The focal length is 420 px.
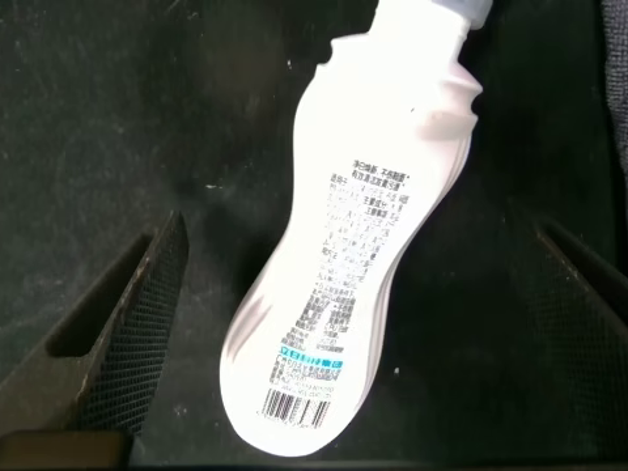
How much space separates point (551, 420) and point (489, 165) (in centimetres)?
10.8

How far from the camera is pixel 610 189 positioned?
130mm

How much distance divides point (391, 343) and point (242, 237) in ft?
0.220

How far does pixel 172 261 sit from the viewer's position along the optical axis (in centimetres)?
11.1

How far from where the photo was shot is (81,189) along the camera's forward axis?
0.137 m

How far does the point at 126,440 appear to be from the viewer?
2.36 inches

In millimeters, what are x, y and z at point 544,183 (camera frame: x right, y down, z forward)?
(71, -16, 130)

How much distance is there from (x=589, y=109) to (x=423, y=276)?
69 millimetres

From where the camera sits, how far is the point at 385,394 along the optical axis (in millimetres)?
164

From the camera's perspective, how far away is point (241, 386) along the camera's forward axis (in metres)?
0.126

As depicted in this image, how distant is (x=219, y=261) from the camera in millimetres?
145

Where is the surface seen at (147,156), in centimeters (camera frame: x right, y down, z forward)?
(-5.2, -2.5, 13.2)

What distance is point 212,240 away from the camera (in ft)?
0.466

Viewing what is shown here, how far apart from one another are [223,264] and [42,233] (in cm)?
6.3

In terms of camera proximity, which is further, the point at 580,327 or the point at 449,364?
the point at 449,364

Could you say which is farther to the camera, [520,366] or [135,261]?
[520,366]

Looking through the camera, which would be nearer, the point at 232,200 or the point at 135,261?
the point at 135,261

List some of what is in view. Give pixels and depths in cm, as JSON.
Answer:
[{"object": "bottle", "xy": [348, 274], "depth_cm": 11.1}]
